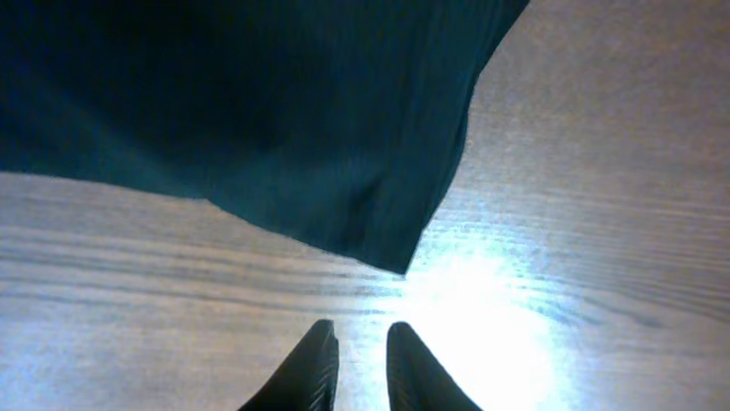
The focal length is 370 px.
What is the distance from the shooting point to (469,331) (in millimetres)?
195

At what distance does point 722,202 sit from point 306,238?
0.208 meters

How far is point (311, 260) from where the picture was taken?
0.177 metres

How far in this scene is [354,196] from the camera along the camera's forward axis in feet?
0.552

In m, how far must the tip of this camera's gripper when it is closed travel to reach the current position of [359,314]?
0.095

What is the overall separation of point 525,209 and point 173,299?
175mm

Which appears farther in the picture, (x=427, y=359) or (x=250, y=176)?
(x=250, y=176)

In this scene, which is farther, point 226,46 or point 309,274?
point 309,274

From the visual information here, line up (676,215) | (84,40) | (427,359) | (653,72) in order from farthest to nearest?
(676,215), (653,72), (84,40), (427,359)

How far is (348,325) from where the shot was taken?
18.9 centimetres

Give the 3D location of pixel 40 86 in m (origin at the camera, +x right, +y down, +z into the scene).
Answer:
(-0.127, -0.047, 0.144)

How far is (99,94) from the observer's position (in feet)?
0.480

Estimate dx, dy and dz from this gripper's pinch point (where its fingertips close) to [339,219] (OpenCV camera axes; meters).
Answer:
(-0.010, -0.028, 0.077)

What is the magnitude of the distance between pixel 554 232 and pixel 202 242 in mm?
170

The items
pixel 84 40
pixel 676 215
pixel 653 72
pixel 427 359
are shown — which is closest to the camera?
pixel 427 359

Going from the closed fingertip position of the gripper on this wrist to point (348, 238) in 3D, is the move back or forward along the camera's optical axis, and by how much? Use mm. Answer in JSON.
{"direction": "forward", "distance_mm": 80}

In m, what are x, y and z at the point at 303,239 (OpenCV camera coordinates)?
(-0.027, 0.016, 0.173)

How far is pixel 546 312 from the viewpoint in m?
0.195

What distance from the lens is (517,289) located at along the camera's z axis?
190 millimetres

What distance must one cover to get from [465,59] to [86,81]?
153 mm

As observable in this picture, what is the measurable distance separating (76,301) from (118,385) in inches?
1.97

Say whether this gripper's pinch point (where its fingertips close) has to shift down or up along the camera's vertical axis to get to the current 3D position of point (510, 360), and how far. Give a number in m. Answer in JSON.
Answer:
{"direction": "down", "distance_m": 0.051}

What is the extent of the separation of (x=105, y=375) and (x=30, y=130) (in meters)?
0.123

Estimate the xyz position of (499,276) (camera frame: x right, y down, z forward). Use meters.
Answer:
(0.069, 0.037, 0.187)

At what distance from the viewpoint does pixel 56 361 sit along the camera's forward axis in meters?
0.183

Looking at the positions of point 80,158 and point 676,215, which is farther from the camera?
point 676,215

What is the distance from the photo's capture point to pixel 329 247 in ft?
0.577
